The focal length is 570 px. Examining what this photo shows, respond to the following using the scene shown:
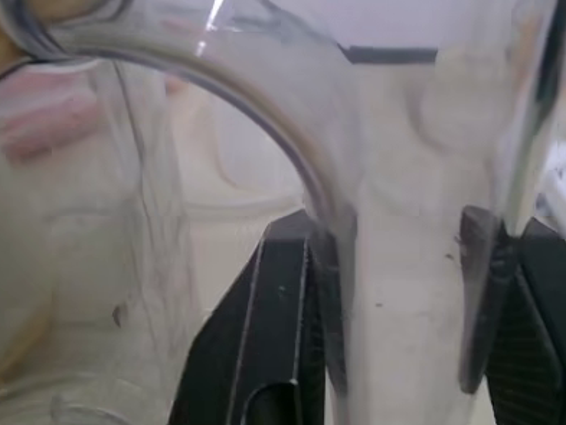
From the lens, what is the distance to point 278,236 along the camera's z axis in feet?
0.252

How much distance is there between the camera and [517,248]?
0.071m

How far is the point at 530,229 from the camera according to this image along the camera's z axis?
0.076m

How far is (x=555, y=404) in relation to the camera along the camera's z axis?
0.197 ft

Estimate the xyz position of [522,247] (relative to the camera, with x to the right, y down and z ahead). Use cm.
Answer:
(3.1, 0.4, 7.2)

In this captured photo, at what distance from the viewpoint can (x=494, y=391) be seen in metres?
0.077

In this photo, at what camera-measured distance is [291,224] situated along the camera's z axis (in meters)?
0.079

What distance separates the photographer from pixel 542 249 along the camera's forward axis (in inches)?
2.84

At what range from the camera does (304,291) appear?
0.069m

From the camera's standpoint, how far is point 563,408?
2.34 inches
